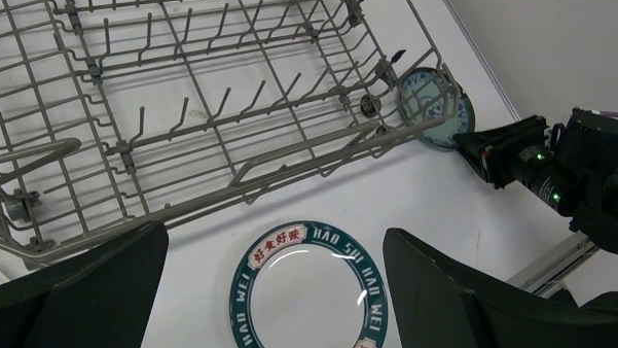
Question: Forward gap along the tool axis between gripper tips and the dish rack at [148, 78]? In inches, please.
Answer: Approx. 13.4 in.

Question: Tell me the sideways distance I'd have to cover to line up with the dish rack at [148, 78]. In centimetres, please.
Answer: Left by 17.3 cm.

